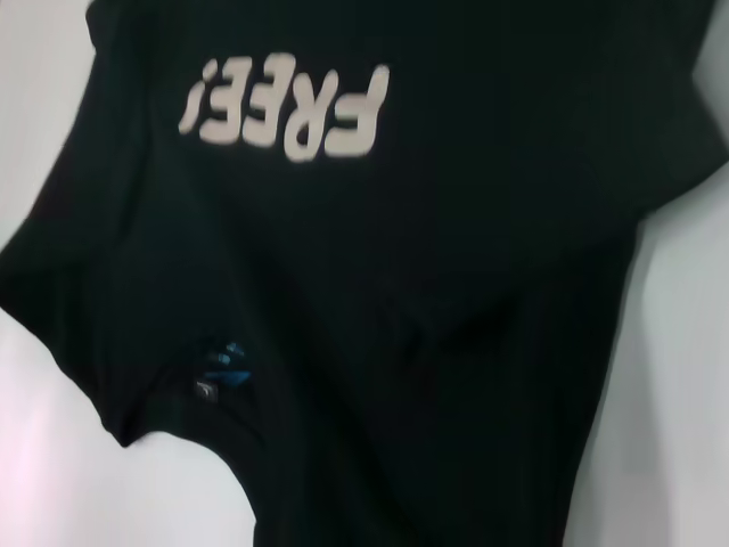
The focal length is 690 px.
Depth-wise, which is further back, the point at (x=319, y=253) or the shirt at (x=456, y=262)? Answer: The point at (x=319, y=253), I'd say.
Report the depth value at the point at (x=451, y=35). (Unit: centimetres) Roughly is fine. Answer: Around 33 centimetres.
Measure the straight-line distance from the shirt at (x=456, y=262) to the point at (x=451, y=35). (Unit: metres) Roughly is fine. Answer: It's about 0.11 metres.
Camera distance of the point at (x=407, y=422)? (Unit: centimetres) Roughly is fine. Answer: That's 30 centimetres.
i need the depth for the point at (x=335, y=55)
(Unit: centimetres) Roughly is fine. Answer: Depth: 38 centimetres.
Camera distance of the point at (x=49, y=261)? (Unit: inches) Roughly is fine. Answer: It's roughly 21 inches from the lens.
